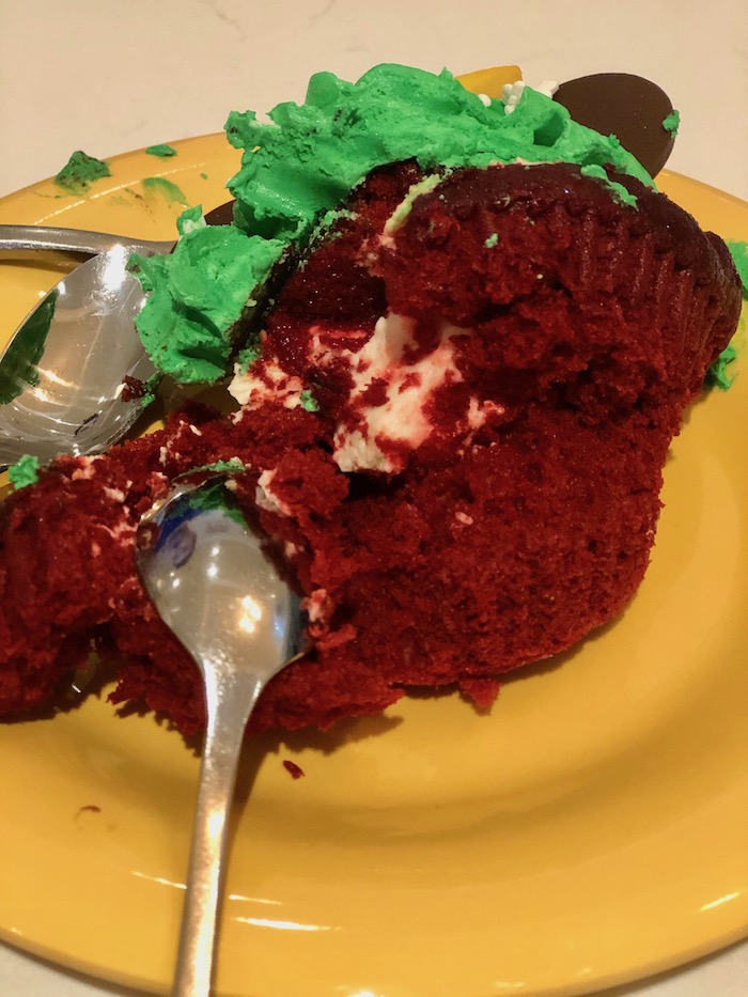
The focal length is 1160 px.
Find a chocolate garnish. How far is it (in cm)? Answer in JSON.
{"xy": [623, 113], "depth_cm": 19.0}
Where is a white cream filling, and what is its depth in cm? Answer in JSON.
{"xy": [398, 393], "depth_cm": 16.3}
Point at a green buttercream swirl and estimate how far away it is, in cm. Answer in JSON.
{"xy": [322, 185], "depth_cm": 16.9}
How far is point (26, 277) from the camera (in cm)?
19.8
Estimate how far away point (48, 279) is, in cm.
19.9
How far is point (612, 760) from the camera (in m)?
0.159
